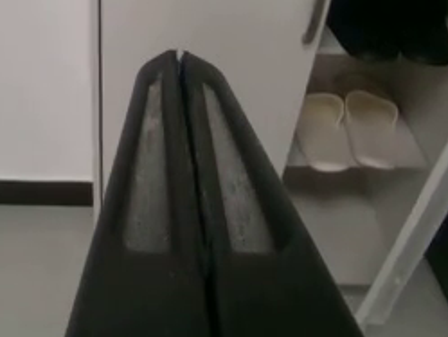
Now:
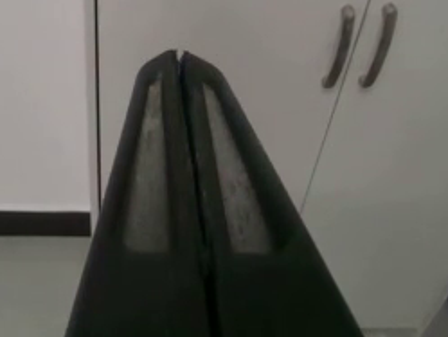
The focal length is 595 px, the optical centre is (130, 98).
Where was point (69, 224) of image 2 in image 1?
[72, 194]
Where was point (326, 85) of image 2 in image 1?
[305, 41]
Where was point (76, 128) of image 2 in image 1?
[79, 99]
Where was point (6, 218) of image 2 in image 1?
[12, 187]
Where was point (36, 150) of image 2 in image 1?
[42, 120]
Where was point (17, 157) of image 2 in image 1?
[23, 127]
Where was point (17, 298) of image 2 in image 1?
[22, 261]
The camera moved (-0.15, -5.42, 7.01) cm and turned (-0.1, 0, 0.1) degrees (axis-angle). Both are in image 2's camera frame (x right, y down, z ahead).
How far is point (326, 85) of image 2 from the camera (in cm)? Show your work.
Same point in image 1: (305, 41)
Lens distortion: small
Without the rotation = (305, 41) rotated by (0.1, 0, -0.1) degrees = (305, 40)
Parallax in y = 40 - 85 = -45 px
Pixels from centre = 40 - 98 = -58 px
Depth = (focal length * move down - pixels from centre * move ahead) / parallax = (595 * (-5.42) - (-58) * 7.01) / (-45) = (-3224.9 - (-406.58)) / (-45) = -2818.32 / (-45) = 62.6 cm
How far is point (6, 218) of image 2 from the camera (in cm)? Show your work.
Same point in image 1: (12, 187)
Lens distortion: small
Without the rotation = (12, 187) rotated by (0.1, 0, -0.1) degrees = (12, 186)
Parallax in y = 186 - 218 = -32 px
Pixels from centre = 186 - 98 = 88 px
Depth = (focal length * move down - pixels from centre * move ahead) / parallax = (595 * (-5.42) - 88 * 7.01) / (-32) = (-3224.9 - 616.88) / (-32) = -3841.78 / (-32) = 120.1 cm
